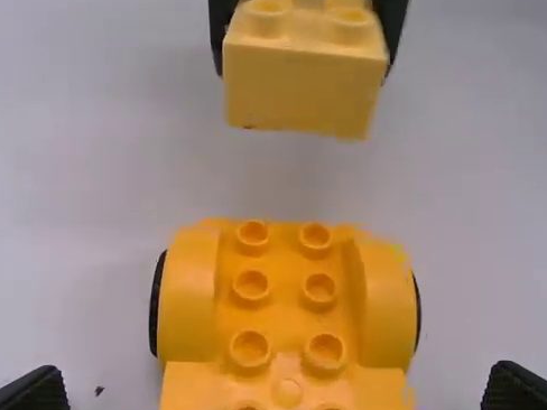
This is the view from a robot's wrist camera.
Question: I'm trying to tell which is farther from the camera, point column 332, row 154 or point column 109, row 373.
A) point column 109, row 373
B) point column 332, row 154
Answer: B)

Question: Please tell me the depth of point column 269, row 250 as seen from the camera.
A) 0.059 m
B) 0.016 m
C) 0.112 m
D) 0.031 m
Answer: C)

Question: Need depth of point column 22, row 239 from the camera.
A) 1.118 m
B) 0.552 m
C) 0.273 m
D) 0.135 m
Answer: D)

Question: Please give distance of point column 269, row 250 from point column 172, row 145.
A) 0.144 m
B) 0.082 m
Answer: B)

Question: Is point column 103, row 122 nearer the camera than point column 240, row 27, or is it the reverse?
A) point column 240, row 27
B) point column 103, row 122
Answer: A)

